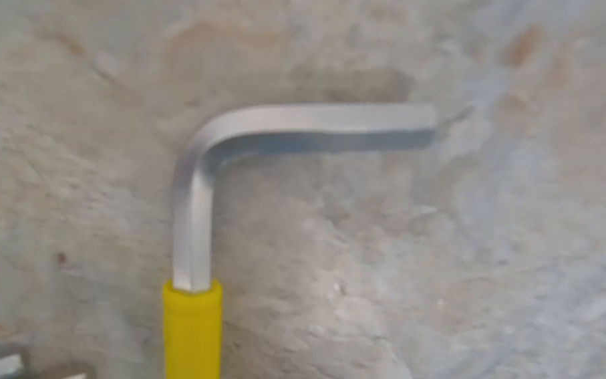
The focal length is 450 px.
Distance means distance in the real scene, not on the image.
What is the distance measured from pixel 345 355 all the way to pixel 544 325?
1.41 inches

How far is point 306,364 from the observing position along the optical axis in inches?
3.16

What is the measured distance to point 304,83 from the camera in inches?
2.61

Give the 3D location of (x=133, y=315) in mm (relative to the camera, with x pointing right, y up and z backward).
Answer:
(-28, -20, -69)

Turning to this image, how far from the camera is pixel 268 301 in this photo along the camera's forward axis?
75mm

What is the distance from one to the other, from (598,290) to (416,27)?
0.055 metres

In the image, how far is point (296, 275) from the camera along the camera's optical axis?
7.5 centimetres

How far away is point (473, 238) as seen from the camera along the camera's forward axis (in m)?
0.081

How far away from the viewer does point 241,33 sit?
62 millimetres

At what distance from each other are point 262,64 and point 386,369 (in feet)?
0.181

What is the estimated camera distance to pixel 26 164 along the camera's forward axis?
0.059m

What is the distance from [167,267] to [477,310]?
0.054 meters

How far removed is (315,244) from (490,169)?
0.093 ft

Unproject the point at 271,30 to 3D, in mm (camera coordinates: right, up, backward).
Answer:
(-5, 20, -63)

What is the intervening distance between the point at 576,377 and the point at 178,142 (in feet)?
0.281

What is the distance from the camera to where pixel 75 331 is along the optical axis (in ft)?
0.221

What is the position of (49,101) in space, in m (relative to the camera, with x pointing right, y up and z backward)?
(-0.035, 0.011, -0.058)

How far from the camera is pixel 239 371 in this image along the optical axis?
0.254 ft
